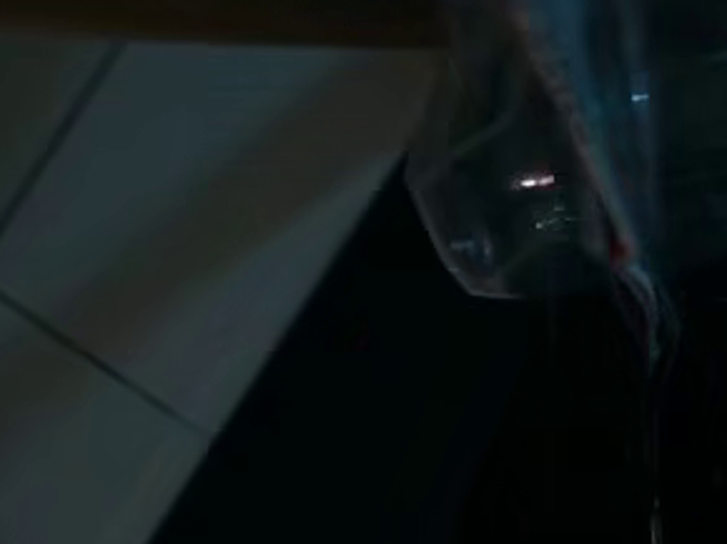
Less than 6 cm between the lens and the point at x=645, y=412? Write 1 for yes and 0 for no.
0
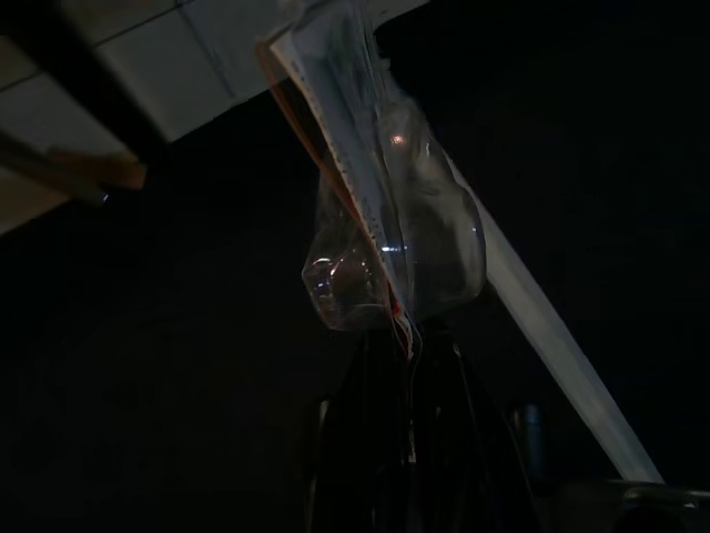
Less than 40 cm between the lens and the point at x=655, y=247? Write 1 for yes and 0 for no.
0
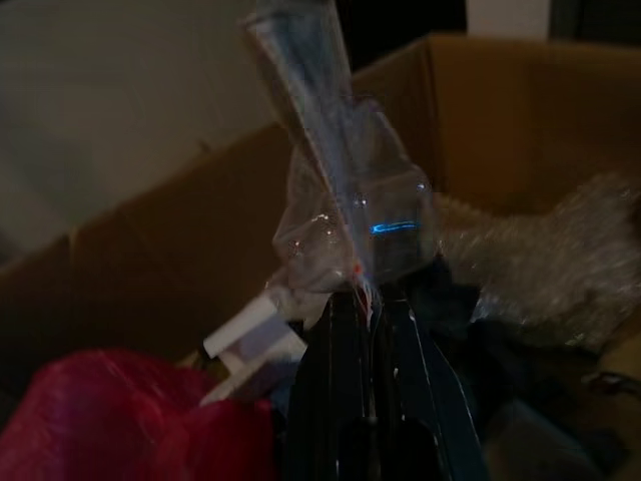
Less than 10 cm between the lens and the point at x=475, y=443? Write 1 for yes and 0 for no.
1
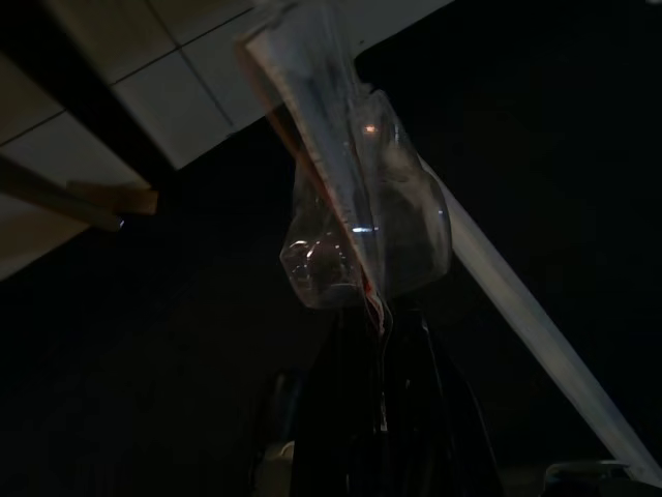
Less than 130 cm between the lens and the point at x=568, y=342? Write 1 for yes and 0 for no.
1
